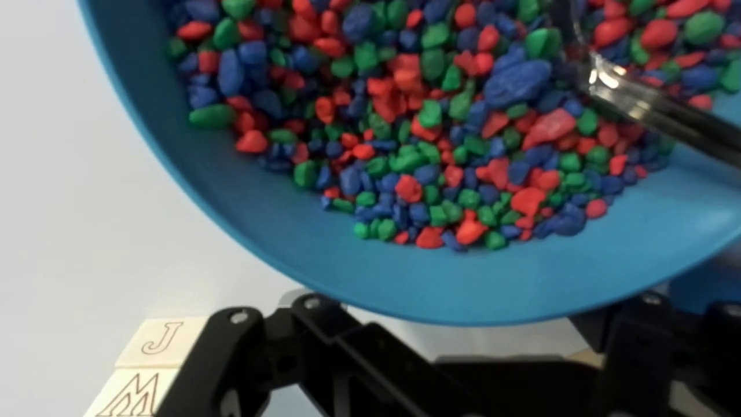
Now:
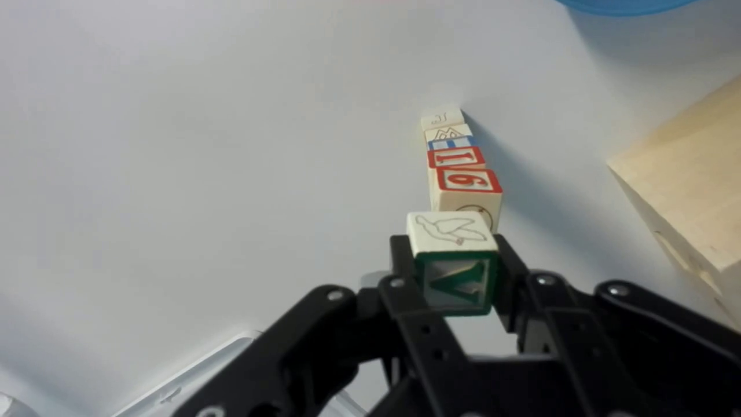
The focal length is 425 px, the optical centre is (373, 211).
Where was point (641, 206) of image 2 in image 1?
out of view
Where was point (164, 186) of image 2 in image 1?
out of view
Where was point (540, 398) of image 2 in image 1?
on the gripper
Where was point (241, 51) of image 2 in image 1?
out of view
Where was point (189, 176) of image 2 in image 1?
out of view
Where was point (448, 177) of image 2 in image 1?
out of view
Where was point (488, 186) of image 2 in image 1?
out of view
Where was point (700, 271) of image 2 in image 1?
out of view
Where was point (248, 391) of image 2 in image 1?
on the gripper
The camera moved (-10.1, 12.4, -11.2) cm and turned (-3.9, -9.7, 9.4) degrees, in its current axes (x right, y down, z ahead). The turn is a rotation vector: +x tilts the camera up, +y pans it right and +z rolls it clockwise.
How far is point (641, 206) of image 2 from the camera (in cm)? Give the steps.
Match in image 1: out of view, so can't triangulate
Depth ~ 32.2 cm
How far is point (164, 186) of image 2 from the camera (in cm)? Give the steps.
Match in image 1: out of view, so can't triangulate
Depth ~ 37.5 cm
